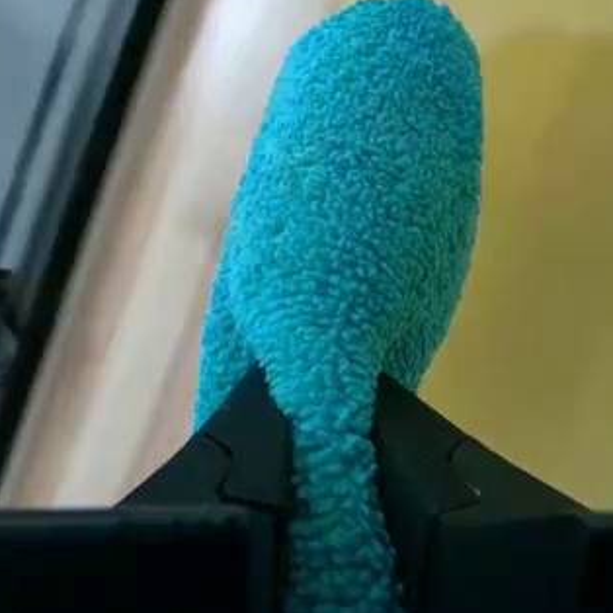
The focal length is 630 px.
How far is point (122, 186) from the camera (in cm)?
28.8
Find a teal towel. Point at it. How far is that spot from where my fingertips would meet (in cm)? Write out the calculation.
Where the fingertips would meet: at (325, 387), depth ≈ 11.0 cm
Teal towel: at (360, 213), depth ≈ 9.9 cm
Ahead = object depth - fingertip depth = 9.9 - 11.0 = -1.1 cm
Right of the fingertips ≈ 0.4 cm
Down from the fingertips ≈ -2.9 cm
Straight-line distance = sqrt(ahead^2 + right^2 + down^2) = sqrt((-1.1)^2 + 0.4^2 + (-2.9)^2) = 3.1 cm
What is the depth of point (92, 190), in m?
0.301
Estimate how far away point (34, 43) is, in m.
1.713
